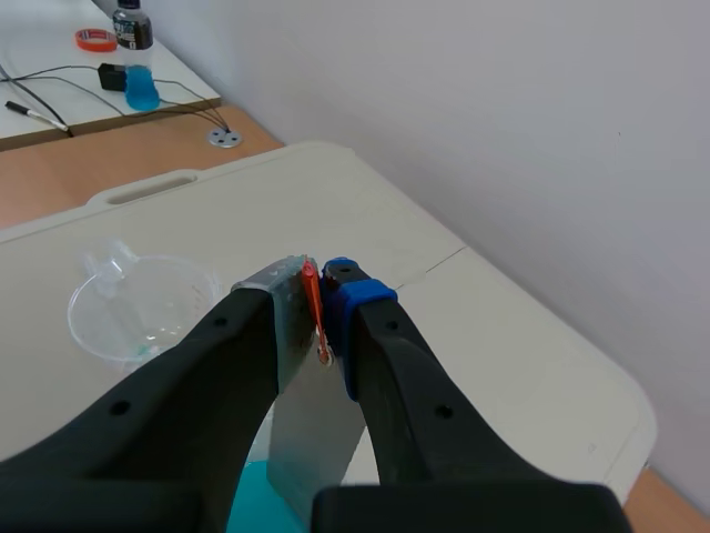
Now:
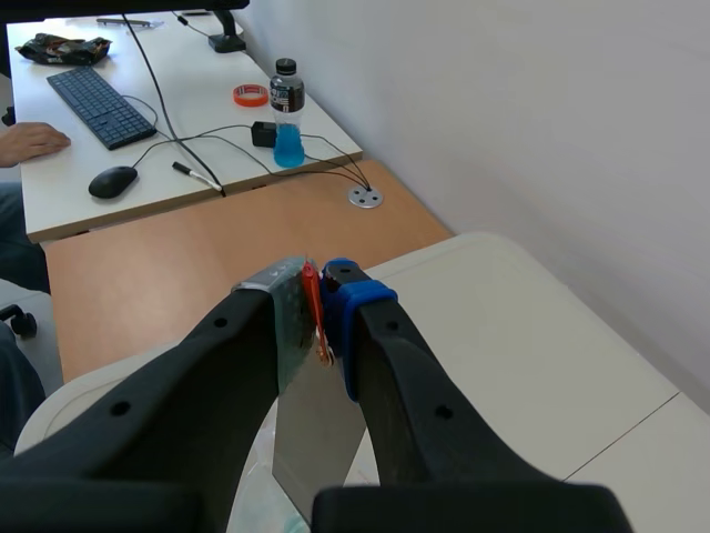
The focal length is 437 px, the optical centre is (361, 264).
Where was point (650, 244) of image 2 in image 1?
[455, 149]
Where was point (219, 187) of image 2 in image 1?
[64, 127]
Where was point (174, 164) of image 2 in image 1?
[8, 104]
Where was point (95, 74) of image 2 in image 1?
out of view
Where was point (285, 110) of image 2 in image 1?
[132, 47]
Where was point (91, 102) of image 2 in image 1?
out of view
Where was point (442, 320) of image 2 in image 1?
[279, 205]
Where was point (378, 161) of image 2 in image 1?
[237, 107]
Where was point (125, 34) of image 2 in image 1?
out of view
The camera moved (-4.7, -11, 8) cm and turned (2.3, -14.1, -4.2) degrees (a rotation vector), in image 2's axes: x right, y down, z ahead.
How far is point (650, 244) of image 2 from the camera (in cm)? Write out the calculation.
In image 1: (455, 149)
Lens distortion: small
Without the rotation = (455, 149) rotated by (-2.3, 14.1, 4.2) degrees = (583, 170)
Parallax in y = 170 − 244 = -74 px
Pixels from centre = 170 − 264 = -94 px
Depth = (focal length × move down − pixels from centre × move ahead) ÷ parallax = (437 × (-11) − (-94) × 8) ÷ (-74) = (-4807 − (-752)) ÷ (-74) = -4055 ÷ (-74) = 54.8 cm
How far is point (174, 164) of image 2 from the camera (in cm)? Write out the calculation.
In image 1: (8, 104)
Lens distortion: too large to triangulate
Depth ≈ 92.2 cm
